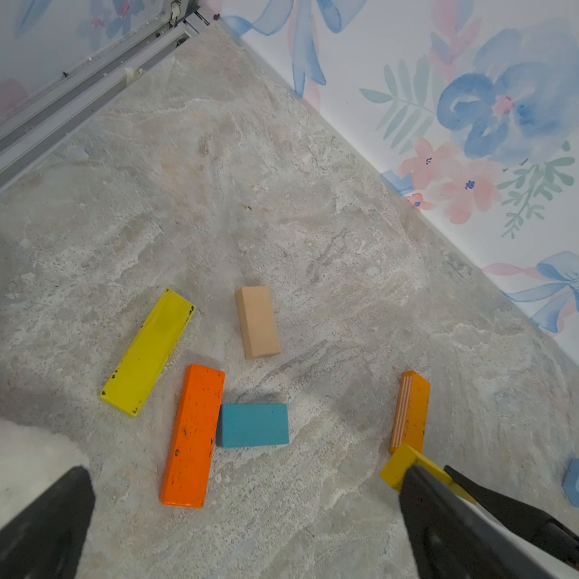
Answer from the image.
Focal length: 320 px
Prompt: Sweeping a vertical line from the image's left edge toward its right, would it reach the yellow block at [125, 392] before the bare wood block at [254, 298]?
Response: yes

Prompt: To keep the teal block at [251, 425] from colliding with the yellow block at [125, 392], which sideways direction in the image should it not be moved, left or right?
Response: left

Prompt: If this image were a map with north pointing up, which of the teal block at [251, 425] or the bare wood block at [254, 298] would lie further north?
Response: the bare wood block

